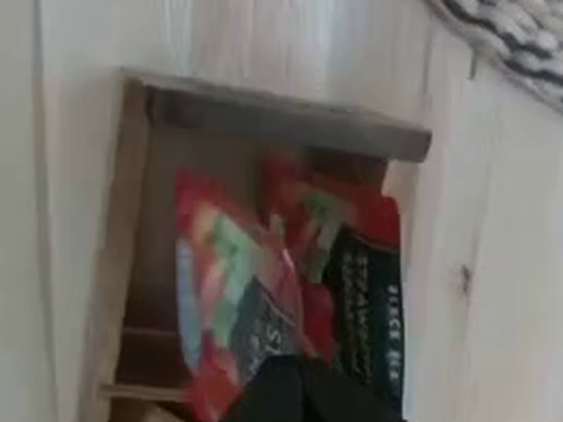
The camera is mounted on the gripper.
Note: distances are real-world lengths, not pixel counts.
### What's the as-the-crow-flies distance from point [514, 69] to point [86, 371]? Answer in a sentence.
The segment joining point [514, 69] and point [86, 371] has a length of 6.3 in.

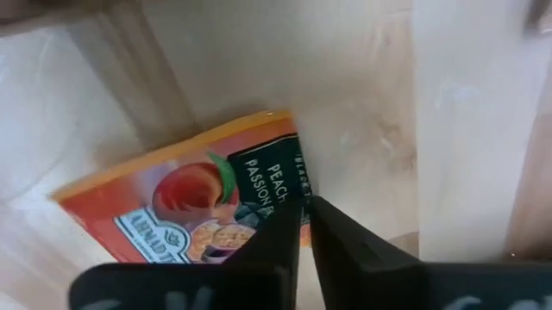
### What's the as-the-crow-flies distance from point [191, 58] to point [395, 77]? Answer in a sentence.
The segment joining point [191, 58] and point [395, 77] has a length of 2.1 in.

